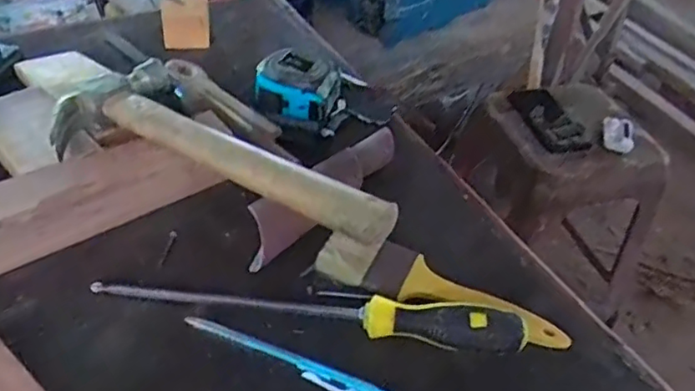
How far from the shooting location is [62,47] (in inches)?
24.94

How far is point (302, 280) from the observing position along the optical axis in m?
0.441

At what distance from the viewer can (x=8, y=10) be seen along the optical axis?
743 mm

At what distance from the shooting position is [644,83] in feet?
4.866

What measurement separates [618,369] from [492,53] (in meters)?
0.855

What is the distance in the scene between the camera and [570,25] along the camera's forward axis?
3.978ft

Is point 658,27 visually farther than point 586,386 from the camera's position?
Yes

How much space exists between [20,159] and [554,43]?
1.097m

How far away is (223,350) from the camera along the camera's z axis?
39.8cm

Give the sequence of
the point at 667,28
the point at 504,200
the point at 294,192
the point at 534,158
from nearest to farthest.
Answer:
the point at 294,192 → the point at 534,158 → the point at 504,200 → the point at 667,28

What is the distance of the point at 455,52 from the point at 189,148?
29.19 inches

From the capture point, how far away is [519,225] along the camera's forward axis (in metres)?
1.106

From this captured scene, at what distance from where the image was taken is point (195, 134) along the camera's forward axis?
45.6 centimetres

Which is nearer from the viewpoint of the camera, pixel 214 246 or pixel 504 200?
pixel 214 246

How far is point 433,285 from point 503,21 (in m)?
0.828

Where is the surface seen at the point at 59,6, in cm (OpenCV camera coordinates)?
(-34.6, -22.8, 75.5)

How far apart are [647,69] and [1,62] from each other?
1.484 metres

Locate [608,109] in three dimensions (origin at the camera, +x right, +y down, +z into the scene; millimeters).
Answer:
(415, -138, 999)

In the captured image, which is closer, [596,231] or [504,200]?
[504,200]

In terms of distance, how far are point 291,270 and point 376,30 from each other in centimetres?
56.1

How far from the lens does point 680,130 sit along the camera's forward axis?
1.709m

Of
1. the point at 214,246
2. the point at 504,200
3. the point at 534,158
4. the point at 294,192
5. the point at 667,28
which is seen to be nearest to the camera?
the point at 294,192

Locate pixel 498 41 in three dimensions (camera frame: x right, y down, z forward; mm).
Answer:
(278, -284, 1156)
